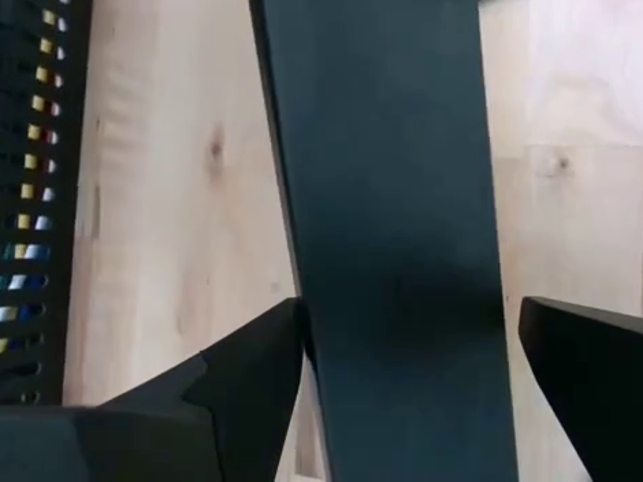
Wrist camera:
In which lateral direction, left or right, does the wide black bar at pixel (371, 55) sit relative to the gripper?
left

